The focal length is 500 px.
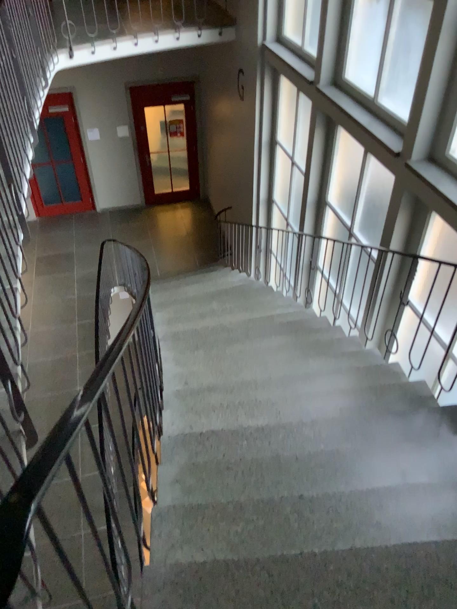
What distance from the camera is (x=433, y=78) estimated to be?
10.3 feet

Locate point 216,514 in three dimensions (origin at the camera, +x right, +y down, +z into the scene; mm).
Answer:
(-43, 844, 1969)

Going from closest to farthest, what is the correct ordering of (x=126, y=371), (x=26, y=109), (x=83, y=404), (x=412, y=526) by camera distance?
1. (x=83, y=404)
2. (x=126, y=371)
3. (x=412, y=526)
4. (x=26, y=109)

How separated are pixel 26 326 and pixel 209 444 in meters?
1.07

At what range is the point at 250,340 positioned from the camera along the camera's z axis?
14.1ft

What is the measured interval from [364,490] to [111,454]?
3.84 ft

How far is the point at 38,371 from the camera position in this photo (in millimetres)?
1889

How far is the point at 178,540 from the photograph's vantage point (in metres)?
1.82

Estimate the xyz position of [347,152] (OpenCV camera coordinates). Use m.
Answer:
(1.07, -1.31, 4.51)

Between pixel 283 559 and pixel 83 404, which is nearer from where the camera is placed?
pixel 83 404

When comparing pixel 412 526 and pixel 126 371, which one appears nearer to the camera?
pixel 126 371

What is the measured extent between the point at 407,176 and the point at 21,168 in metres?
2.51

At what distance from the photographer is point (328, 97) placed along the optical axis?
451 centimetres

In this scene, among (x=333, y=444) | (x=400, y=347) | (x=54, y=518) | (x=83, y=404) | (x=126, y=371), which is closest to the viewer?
(x=54, y=518)

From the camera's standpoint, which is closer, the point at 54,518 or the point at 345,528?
the point at 54,518

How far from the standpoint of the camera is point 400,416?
273 centimetres

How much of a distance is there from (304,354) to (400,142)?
5.61ft

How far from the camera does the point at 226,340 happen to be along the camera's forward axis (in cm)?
436

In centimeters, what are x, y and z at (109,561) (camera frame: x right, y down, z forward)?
(-28, 64, 121)

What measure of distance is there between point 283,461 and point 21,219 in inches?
75.2

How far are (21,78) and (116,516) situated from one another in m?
2.84

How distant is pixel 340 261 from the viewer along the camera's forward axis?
441 centimetres

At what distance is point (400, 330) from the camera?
147 inches
